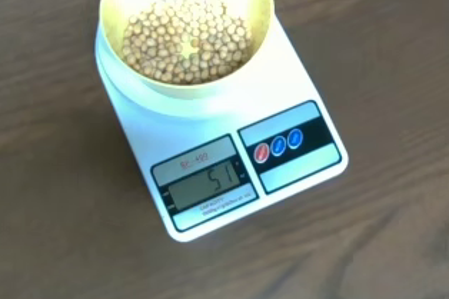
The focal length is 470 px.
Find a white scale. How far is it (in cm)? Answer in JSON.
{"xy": [236, 148], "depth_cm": 35.7}
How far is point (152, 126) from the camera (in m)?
0.356
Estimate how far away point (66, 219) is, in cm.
36.1
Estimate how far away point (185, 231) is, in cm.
34.5
